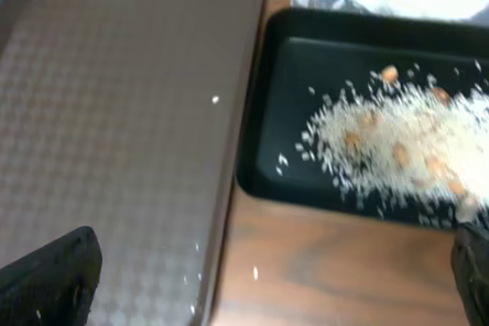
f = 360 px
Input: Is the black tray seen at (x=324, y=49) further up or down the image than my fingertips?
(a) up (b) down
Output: (a)
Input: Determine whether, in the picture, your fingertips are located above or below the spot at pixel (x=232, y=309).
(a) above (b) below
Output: (a)
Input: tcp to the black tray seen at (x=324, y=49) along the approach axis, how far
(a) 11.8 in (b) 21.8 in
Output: (a)
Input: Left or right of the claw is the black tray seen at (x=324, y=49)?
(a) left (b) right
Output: (b)
